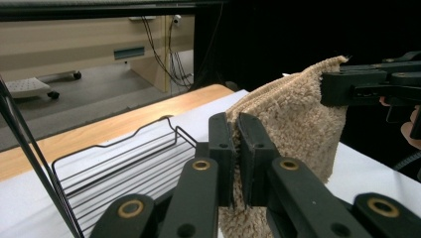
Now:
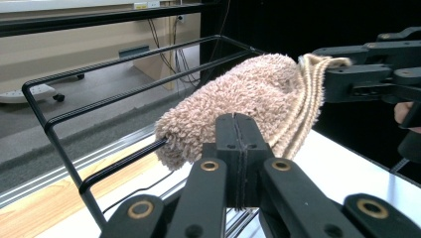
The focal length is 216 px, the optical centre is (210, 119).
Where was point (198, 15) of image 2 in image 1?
[192, 20]
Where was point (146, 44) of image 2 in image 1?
[141, 45]
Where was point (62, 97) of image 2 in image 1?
[56, 95]
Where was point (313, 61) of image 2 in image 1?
moved
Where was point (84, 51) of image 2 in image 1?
[80, 47]
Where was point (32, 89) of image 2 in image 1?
[27, 85]
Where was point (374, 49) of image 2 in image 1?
moved
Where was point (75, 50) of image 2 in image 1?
[71, 46]
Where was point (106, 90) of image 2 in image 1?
[101, 90]
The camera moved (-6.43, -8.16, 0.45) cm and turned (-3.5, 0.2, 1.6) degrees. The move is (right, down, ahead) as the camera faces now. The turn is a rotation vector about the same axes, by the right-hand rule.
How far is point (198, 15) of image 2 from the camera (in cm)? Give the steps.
In image 1: (192, 20)
Lens distortion: small
With the camera's turn undone = (192, 20) rotated by (3.5, -0.2, -1.6) degrees = (188, 4)
Disparity in y = 4 − 15 = -11 px
Pixels from centre = 4 − 119 = -115 px
Depth = (focal length × move down − pixels from centre × move ahead) ÷ disparity = (216 × (-8.16) − (-115) × 0.45) ÷ (-11) = (-1762.56 − (-51.75)) ÷ (-11) = -1710.81 ÷ (-11) = 155.5 cm
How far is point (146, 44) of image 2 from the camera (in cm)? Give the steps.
In image 1: (141, 45)
Lens distortion: small
With the camera's turn undone = (141, 45) rotated by (3.5, -0.2, -1.6) degrees = (136, 32)
Disparity in y = 32 − 44 = -12 px
Pixels from centre = 32 − 119 = -87 px
Depth = (focal length × move down − pixels from centre × move ahead) ÷ disparity = (216 × (-8.16) − (-87) × 0.45) ÷ (-12) = (-1762.56 − (-39.15)) ÷ (-12) = -1723.41 ÷ (-12) = 143.6 cm
